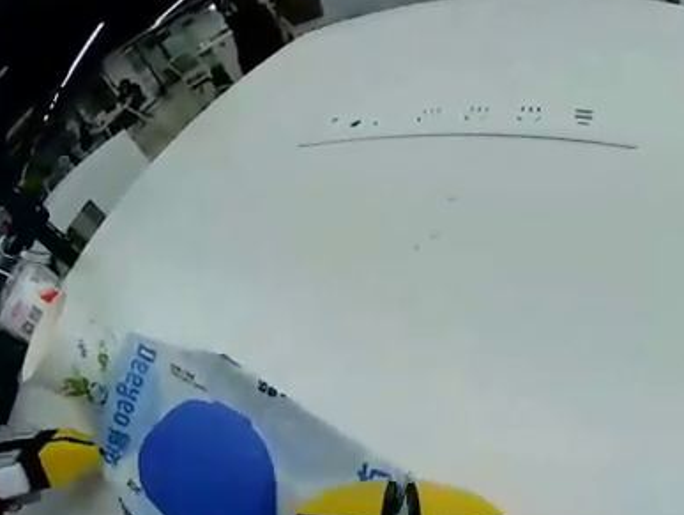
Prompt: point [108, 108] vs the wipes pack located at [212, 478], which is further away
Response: point [108, 108]

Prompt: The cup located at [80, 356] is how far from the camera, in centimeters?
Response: roughly 20.1 cm

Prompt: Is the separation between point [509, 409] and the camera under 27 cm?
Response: yep

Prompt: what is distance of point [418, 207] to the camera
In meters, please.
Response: roughly 0.228 m

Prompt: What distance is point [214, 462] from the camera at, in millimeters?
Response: roughly 159 mm

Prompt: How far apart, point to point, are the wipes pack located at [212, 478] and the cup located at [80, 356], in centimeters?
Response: roughly 13.1 cm

